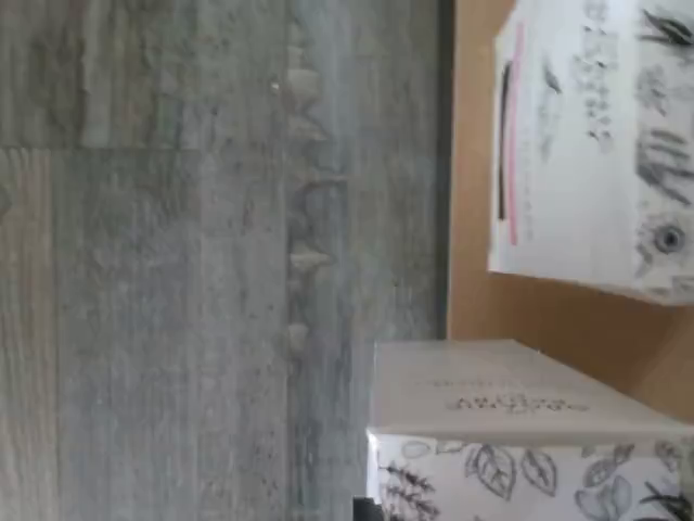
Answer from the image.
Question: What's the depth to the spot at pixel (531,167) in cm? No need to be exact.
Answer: approx. 25 cm

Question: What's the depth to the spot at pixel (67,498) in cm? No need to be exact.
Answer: approx. 41 cm

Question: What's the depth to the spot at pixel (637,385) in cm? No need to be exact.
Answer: approx. 34 cm

